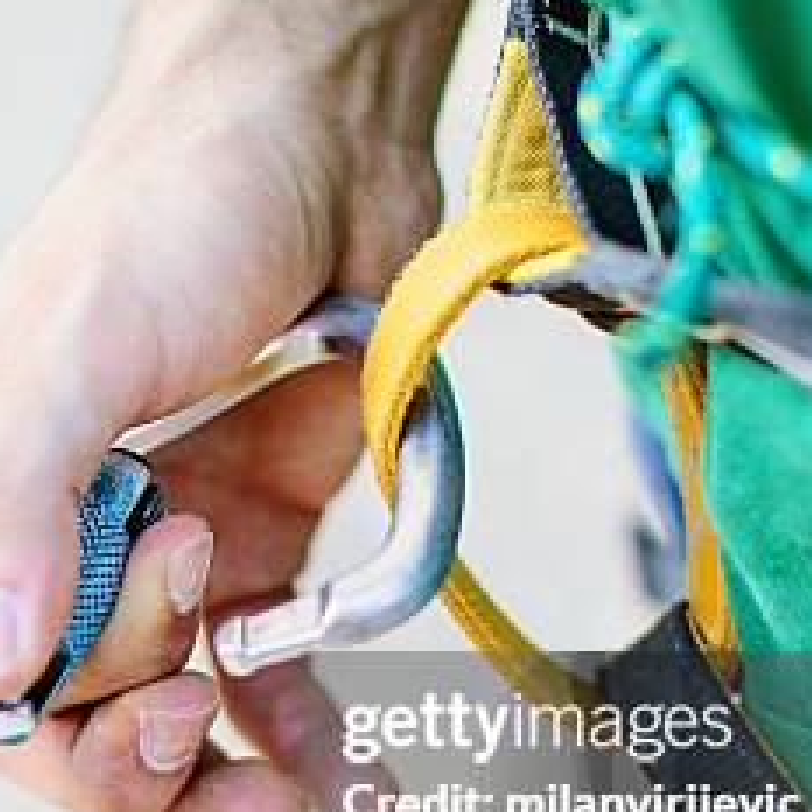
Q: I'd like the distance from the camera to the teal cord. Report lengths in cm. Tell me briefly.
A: In camera coordinates, the teal cord has a depth of 53.2 cm.
